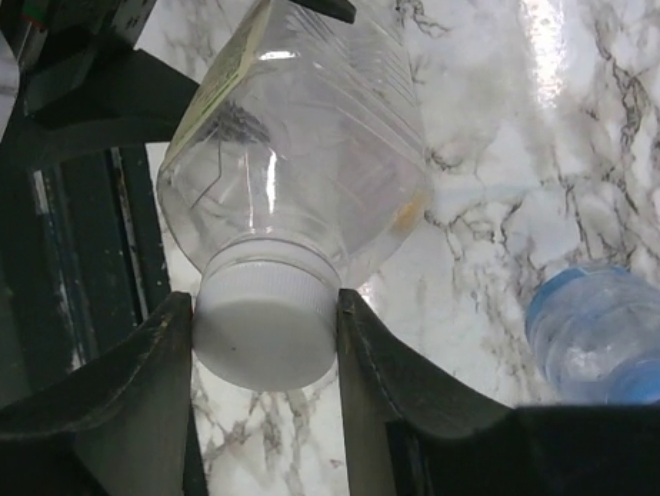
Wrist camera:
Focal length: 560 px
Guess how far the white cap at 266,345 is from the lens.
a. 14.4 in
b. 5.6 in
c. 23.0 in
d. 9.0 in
b
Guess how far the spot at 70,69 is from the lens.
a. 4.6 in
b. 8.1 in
b
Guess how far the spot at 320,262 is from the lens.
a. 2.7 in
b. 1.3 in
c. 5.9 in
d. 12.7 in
c
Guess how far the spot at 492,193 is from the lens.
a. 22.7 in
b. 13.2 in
b
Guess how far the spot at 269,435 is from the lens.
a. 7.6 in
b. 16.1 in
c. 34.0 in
b
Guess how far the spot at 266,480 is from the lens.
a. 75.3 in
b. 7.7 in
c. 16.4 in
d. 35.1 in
c
